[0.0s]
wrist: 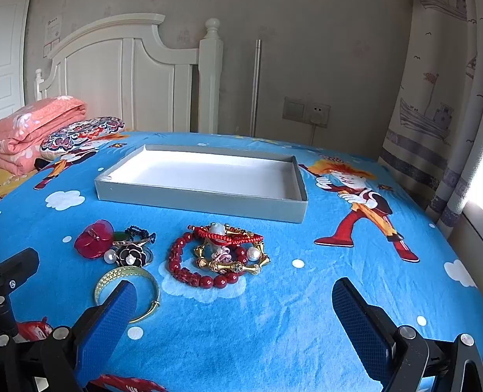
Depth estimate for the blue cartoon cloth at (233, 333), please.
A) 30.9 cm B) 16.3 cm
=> B
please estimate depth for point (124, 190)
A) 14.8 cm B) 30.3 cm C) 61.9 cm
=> B
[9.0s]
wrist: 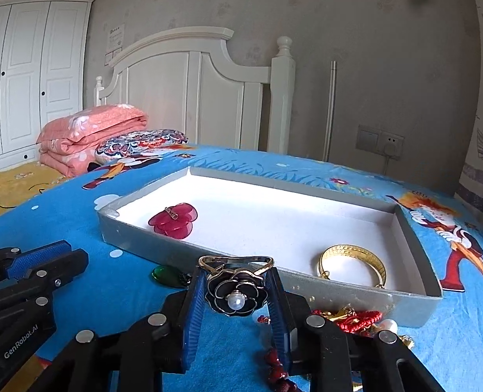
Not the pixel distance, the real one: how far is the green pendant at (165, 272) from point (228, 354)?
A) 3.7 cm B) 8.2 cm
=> B
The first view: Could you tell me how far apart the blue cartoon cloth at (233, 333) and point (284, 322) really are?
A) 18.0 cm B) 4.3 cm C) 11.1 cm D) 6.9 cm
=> B
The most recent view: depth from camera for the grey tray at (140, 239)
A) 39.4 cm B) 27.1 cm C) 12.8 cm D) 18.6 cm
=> D
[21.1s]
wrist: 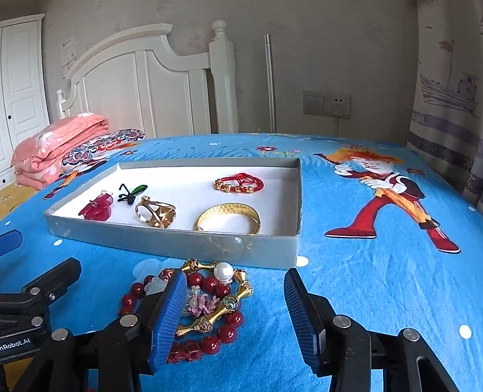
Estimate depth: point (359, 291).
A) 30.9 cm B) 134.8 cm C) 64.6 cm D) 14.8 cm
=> D
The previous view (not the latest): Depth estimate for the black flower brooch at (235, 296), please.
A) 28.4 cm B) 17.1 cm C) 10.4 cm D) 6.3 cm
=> C
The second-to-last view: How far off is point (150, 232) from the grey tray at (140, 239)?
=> 1.6 cm
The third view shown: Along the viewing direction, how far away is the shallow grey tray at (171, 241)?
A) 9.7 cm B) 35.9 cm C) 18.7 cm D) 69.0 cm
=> C
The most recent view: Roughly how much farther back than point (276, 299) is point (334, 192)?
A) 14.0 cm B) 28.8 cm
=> A
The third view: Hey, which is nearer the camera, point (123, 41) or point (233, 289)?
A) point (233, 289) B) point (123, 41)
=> A
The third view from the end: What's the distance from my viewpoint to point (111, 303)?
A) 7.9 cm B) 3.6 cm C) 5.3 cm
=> A
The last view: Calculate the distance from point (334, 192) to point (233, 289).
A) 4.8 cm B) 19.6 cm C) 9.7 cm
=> B
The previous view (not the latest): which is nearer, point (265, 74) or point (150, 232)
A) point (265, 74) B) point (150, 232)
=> B
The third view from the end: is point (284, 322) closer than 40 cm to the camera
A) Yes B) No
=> A
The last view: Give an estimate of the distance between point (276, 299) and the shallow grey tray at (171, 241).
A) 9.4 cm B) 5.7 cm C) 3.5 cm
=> A
